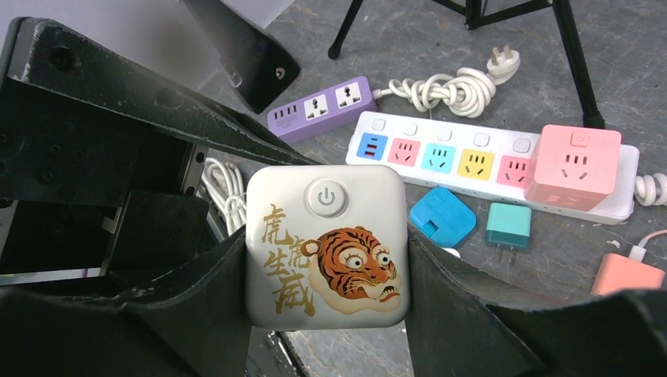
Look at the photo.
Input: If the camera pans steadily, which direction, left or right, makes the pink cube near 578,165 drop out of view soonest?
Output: left
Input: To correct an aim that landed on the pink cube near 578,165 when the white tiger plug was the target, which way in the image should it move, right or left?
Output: left
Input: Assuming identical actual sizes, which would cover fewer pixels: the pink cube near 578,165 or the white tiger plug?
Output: the pink cube
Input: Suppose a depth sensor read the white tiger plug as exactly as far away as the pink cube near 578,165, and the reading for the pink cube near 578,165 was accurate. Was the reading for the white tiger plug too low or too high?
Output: too high
